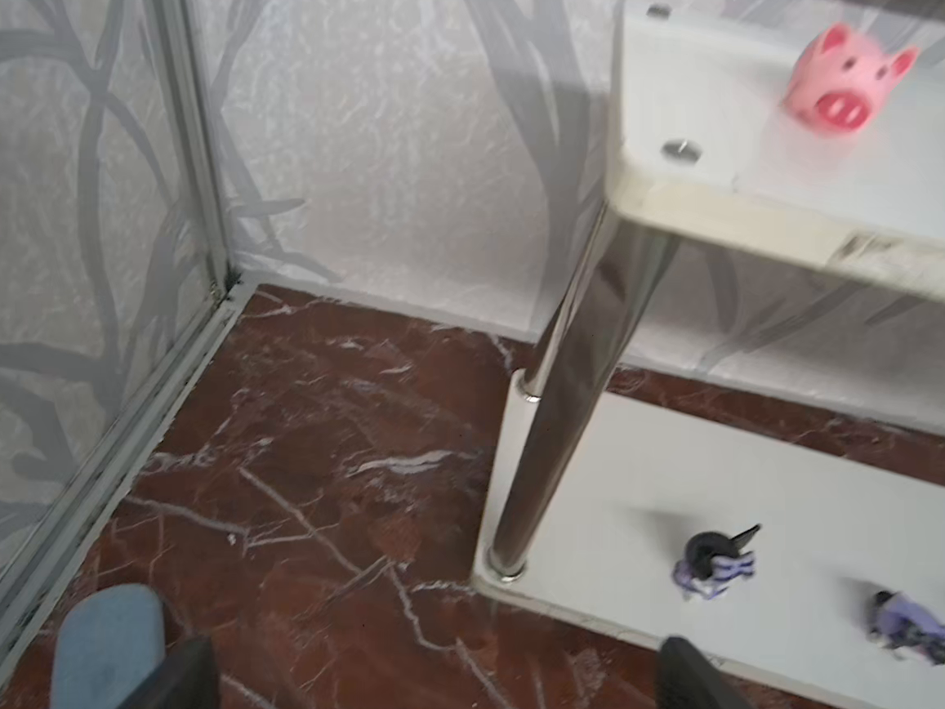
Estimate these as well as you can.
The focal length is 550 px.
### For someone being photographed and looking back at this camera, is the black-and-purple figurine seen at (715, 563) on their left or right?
Left.

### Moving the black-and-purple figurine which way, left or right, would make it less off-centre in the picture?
Left.

